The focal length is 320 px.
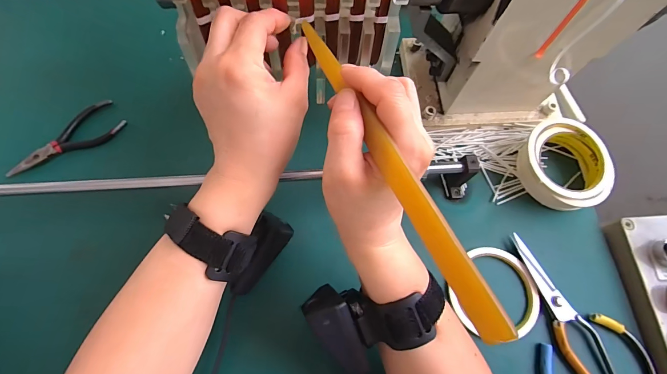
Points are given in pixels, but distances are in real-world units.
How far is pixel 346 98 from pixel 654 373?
0.418 m

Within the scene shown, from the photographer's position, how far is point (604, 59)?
1.105m

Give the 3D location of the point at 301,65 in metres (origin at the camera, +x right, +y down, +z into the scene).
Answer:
(-0.023, -0.087, 0.231)

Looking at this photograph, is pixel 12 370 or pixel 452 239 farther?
pixel 12 370

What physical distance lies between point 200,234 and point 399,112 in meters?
0.147

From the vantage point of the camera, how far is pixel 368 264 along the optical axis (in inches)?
8.77

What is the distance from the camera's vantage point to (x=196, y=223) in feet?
0.688

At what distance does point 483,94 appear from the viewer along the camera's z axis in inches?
13.90

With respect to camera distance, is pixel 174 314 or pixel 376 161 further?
pixel 174 314

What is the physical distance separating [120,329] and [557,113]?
48.1cm

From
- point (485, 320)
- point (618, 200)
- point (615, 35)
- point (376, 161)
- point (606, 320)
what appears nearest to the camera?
point (485, 320)

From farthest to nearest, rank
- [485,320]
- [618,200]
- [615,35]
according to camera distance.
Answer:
[618,200] → [615,35] → [485,320]

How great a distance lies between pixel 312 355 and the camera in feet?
1.023

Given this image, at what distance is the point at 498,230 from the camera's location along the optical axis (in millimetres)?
362

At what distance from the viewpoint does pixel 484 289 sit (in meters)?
0.137

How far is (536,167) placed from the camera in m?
0.345

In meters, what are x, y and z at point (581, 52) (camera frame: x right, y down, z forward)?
(0.225, -0.123, 0.292)

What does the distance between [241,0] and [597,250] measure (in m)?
0.444

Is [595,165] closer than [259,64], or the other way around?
[259,64]

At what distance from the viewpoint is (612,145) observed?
1052mm

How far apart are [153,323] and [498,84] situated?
0.367 metres

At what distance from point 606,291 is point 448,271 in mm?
339

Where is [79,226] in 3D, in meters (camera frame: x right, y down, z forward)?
(-0.274, 0.042, 0.347)
